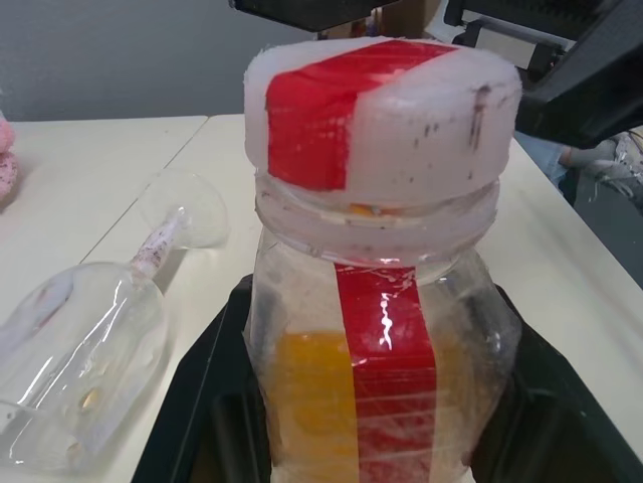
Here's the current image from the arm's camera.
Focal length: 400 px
which is nearer, the spot at pixel x=284, y=20 or the spot at pixel x=255, y=418
Format: JSON -> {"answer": "spot at pixel x=255, y=418"}
Along the viewing direction, how far away is the spot at pixel x=580, y=254 in centimetres? A rough figure will do. Format: JSON -> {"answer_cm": 30}
Which of the two, the spot at pixel x=596, y=125 or the spot at pixel x=589, y=236, is further from the camera? Format: JSON -> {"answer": "spot at pixel x=589, y=236"}
Where along the depth axis is the spot at pixel x=593, y=143, counting from the camera in centimetres? A rough figure will do. Format: JSON -> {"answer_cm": 7}
For the log: distance between the spot at pixel x=589, y=236 and the spot at pixel x=284, y=20 in centimetres? A rough figure will do. Format: JSON -> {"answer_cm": 31}
How far apart are the spot at pixel x=596, y=125 and the spot at pixel x=255, y=418 in real space, point to point in centimetres? A rough figure will do. Format: JSON -> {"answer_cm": 8}
What's the z-distance of the spot at pixel x=590, y=139 from the camera in centimetres? A rough figure will do. Format: JSON -> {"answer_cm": 7}
